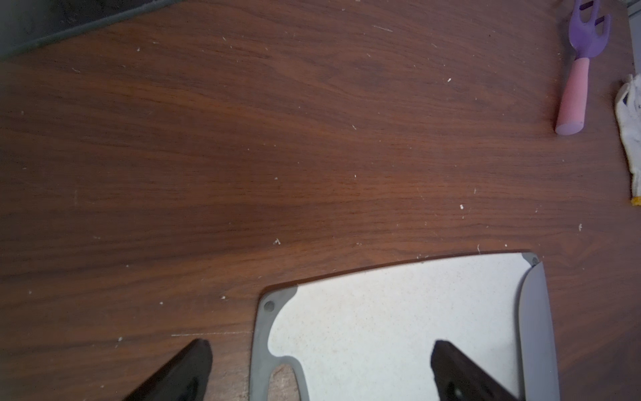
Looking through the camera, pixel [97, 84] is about 149 mm away.
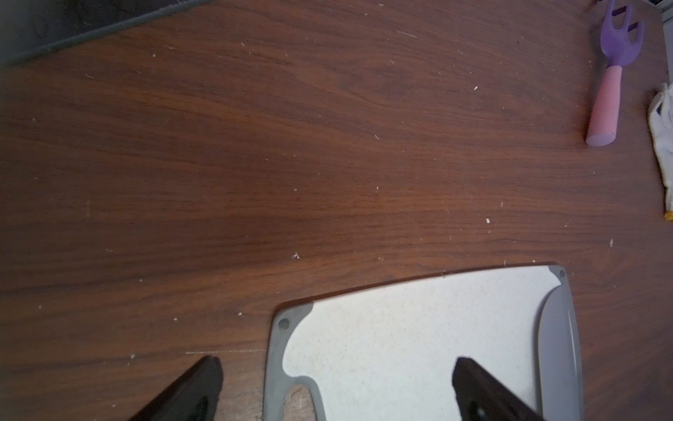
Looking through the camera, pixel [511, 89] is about 268 mm away.
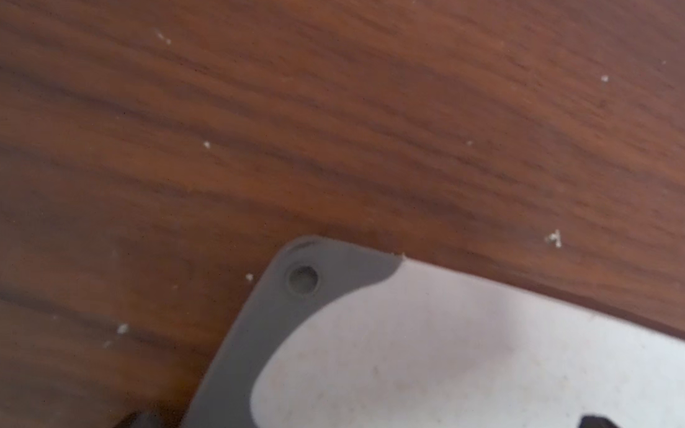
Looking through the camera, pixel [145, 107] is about 95 mm away.
